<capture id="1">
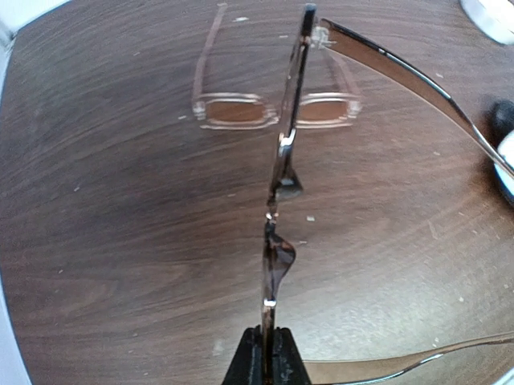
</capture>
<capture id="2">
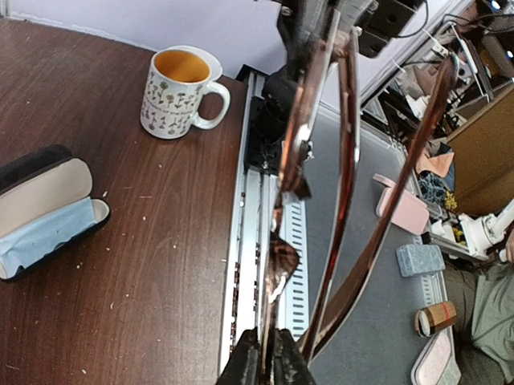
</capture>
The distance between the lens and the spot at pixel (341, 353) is 35.7 cm.
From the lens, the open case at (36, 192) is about 23.0 cm away.
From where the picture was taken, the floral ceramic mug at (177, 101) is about 33.7 cm away.
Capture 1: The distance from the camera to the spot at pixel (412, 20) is 28.1 cm.
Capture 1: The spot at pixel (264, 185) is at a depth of 23.6 cm.
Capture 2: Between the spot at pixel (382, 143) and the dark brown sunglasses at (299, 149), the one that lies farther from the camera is the spot at pixel (382, 143).
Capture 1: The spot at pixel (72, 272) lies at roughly 21.6 cm from the camera.
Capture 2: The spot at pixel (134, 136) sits 38.0 cm from the camera.
